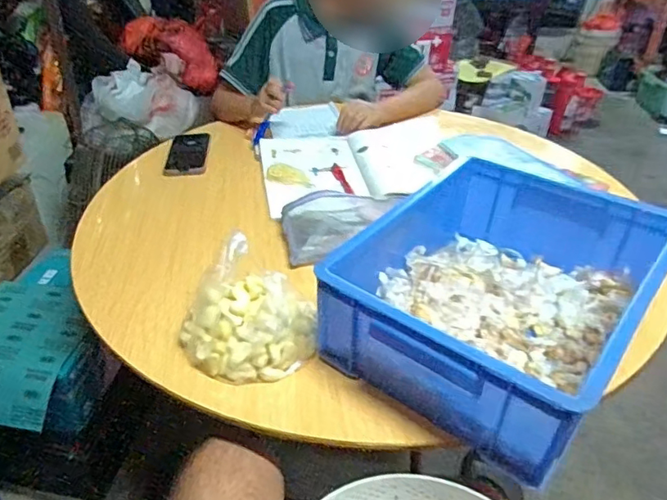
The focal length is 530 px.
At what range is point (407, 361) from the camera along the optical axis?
532 mm

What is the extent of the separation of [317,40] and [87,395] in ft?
2.928

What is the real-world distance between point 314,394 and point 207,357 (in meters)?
0.125

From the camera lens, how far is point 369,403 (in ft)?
1.854

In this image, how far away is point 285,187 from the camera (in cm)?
92.1

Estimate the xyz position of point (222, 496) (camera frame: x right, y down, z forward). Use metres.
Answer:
(-0.111, 0.245, 0.519)

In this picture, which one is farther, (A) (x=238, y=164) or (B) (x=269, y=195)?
(A) (x=238, y=164)

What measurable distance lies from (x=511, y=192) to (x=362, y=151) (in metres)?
0.350

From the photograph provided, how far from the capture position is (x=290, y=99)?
4.181ft

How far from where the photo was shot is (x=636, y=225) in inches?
26.37

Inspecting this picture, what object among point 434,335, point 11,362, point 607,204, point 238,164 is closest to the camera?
point 434,335

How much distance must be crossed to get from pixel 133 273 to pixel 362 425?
400mm

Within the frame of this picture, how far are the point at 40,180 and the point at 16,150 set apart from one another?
0.431 meters

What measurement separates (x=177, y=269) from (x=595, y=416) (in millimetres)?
941

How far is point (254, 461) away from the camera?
56.0 centimetres

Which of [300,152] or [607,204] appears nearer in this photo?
[607,204]

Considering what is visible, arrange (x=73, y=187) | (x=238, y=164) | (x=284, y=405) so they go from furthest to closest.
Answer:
(x=73, y=187) → (x=238, y=164) → (x=284, y=405)

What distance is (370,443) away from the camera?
0.529 meters

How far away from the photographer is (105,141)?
1386 millimetres

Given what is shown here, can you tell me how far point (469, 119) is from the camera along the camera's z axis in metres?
1.230

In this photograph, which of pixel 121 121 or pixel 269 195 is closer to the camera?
pixel 269 195

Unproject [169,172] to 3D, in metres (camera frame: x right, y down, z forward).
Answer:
(-0.311, -0.147, 0.979)

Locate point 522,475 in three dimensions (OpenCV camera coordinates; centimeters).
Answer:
(16.6, 20.1, 49.8)
